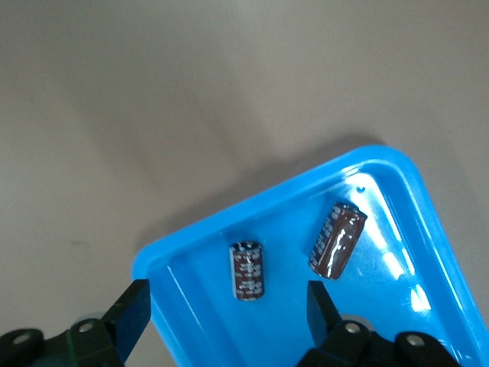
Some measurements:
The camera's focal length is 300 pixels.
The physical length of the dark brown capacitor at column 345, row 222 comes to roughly 6.4 centimeters.
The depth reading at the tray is 26.6 centimeters.
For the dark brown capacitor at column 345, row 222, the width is 2.9 centimeters.
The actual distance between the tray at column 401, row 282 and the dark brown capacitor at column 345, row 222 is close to 8.9 centimeters.
